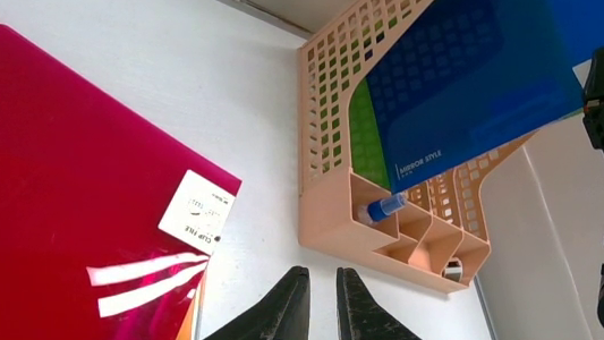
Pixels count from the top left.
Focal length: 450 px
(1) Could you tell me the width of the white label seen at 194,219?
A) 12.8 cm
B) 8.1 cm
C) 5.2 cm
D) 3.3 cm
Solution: C)
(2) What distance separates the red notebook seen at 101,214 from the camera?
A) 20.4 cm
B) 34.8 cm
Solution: B)
